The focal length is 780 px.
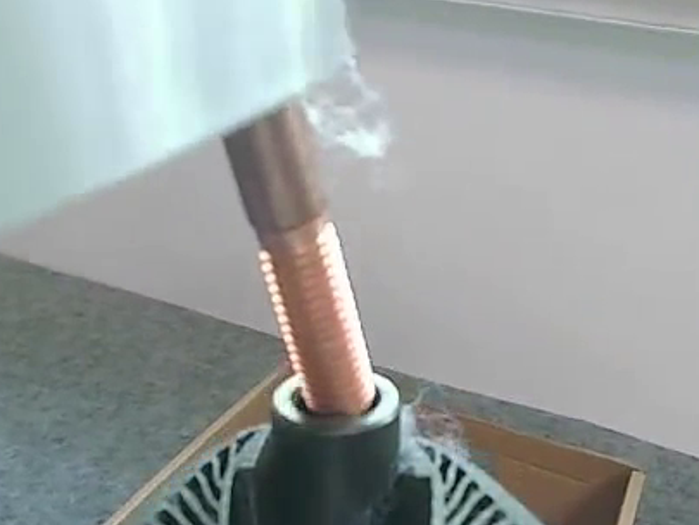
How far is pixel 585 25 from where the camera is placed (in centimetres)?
37.4

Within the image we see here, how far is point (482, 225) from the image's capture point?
17.73 inches

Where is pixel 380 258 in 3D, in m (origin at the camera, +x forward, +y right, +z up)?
(0.500, 0.020, 0.003)

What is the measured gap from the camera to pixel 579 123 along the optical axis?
0.396 metres

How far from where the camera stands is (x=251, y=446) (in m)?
0.115

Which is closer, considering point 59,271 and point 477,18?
point 477,18

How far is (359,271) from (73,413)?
0.196m

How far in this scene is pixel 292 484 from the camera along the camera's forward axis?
0.107 meters

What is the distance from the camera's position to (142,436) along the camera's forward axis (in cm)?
47.4

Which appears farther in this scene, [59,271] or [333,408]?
[59,271]

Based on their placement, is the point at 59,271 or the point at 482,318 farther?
the point at 59,271

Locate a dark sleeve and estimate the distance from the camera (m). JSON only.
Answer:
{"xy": [332, 494], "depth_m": 0.105}

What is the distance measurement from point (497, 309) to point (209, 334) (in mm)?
225

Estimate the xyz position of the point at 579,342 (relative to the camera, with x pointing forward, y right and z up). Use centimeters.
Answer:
(44.8, 13.5, -4.7)

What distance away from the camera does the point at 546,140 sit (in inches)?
16.12

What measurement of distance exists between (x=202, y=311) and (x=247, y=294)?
0.051m

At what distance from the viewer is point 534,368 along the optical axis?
0.472 metres

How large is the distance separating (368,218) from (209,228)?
0.444 feet
